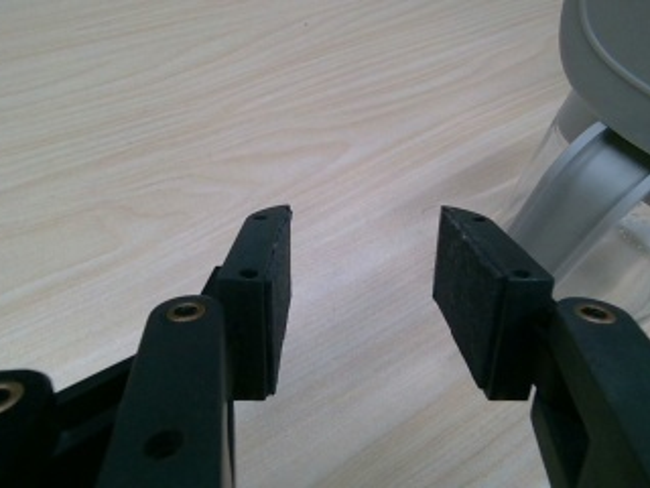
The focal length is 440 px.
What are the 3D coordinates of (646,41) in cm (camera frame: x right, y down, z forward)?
(7.4, -4.7, 9.9)

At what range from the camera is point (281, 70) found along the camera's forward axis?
28.0cm

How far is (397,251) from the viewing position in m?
0.200

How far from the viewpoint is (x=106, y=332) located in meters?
0.169

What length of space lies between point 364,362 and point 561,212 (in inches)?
3.44

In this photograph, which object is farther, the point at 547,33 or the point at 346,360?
the point at 547,33

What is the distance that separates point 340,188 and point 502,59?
0.581ft

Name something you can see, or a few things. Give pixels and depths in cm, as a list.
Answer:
- container [638,245]: 14.1 cm

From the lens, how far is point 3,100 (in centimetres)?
24.6

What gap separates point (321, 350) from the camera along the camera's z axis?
0.557 feet

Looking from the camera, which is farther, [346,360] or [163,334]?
[346,360]

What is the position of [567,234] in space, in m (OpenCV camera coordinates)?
(0.070, -0.003, 0.126)

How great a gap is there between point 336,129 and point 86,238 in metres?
0.139

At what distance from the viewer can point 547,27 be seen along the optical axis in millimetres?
340

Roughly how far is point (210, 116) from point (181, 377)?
0.213m

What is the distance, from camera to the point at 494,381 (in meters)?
0.084

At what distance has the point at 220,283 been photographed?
81mm

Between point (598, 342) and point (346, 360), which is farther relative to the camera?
point (346, 360)
